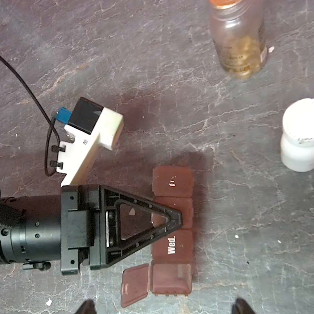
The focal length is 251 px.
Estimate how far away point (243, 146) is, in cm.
27.3
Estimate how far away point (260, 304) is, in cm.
22.8
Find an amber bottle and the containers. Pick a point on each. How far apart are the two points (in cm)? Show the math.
Amber bottle: at (237, 22), depth ≈ 22.5 cm
Containers: at (172, 250), depth ≈ 23.7 cm
Offset across the image ≈ 20.4 cm
Depth offset = 23.7 - 22.5 = 1.2 cm
Distance = sqrt(offset across the image^2 + depth offset^2) = sqrt(20.4^2 + 1.2^2) = 20.4 cm
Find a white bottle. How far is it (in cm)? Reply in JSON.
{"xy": [305, 138], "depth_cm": 18.0}
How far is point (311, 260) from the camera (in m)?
0.220
